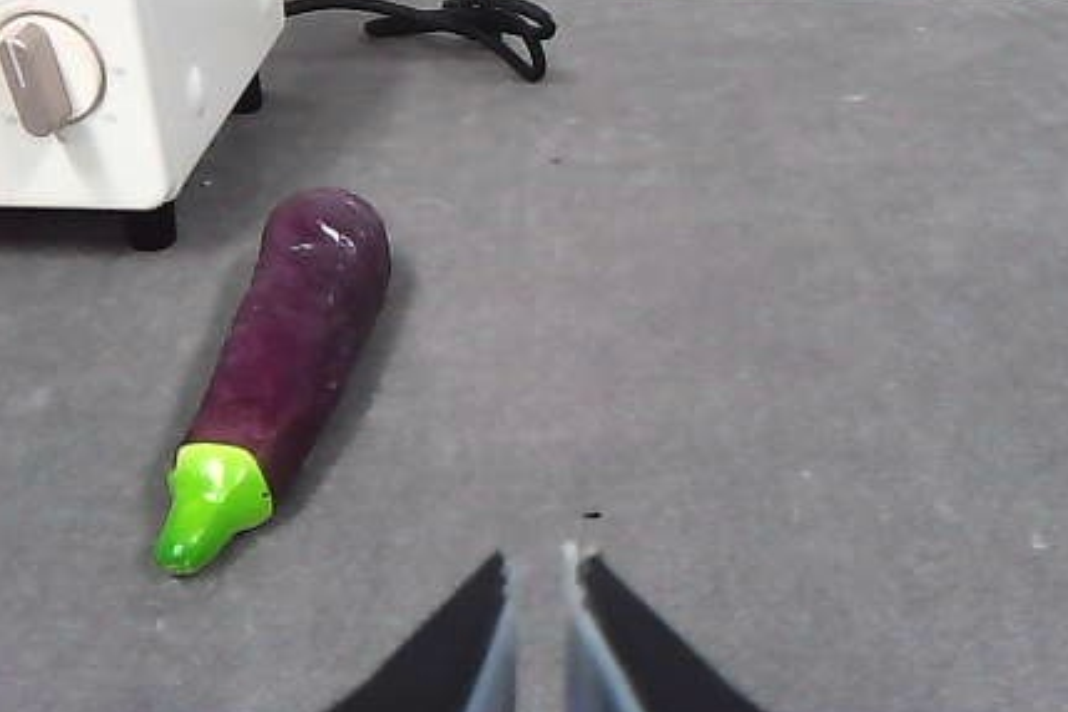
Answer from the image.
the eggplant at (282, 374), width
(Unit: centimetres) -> Something like 3.4 centimetres.
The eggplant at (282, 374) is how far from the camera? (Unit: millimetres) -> I'd estimate 314 millimetres.
